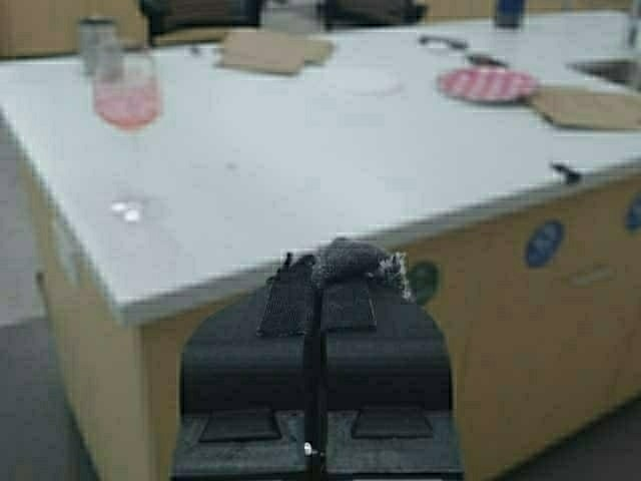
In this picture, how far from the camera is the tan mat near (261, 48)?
1459 millimeters
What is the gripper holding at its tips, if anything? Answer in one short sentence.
A dark grey, frayed piece of what looks like cloth is at the tips of the gripper.
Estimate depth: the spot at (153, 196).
836 millimeters
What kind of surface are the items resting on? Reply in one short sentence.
They are on a white countertop with wood-coloured sides.
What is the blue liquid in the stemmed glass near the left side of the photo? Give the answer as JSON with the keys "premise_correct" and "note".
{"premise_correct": false, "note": "The stemmed glass looks pink or red, not blue, and what is in it can't be told for sure."}
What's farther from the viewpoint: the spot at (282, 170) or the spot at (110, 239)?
the spot at (282, 170)
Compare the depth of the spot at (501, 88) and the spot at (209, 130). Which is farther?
the spot at (501, 88)
